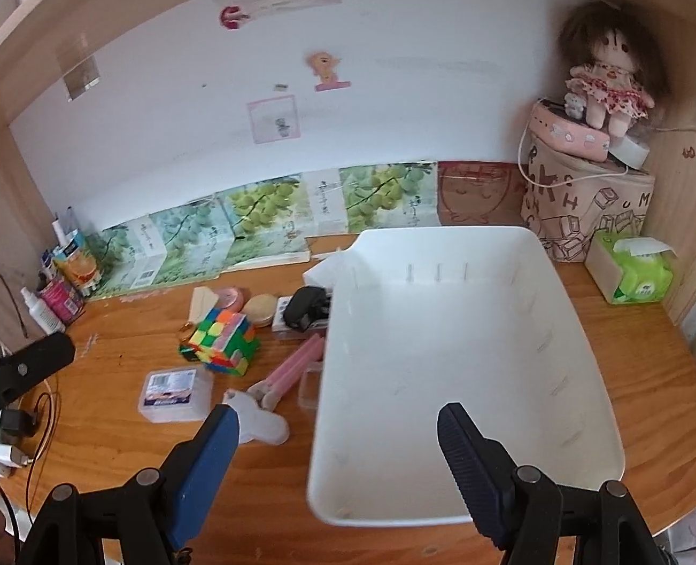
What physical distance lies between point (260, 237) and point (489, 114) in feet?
1.458

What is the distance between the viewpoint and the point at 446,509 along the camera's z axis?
23.9 centimetres

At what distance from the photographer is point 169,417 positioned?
1.067 ft

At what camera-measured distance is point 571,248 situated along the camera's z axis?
42.7 cm

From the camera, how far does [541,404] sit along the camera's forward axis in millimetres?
296

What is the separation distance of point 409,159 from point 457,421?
0.476 m

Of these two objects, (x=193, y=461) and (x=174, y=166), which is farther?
(x=174, y=166)

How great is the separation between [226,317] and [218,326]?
0.016 m

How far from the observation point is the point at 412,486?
0.260 meters

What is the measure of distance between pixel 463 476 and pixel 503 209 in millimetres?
569

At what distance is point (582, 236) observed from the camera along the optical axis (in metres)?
0.411

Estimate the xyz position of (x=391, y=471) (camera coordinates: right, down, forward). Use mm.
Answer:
(42, 176, 274)

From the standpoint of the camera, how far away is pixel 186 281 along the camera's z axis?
0.529 m

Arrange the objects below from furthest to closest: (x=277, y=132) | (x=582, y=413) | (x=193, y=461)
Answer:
1. (x=277, y=132)
2. (x=582, y=413)
3. (x=193, y=461)

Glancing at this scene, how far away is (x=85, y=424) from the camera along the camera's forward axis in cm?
33.7

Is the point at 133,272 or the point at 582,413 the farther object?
the point at 133,272

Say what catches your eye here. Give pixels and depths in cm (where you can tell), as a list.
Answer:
- doll (608, 83)
- tissue pack (640, 275)
- white plastic bin (469, 371): 34.1 cm

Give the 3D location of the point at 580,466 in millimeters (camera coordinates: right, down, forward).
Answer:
(221, 163, 218)
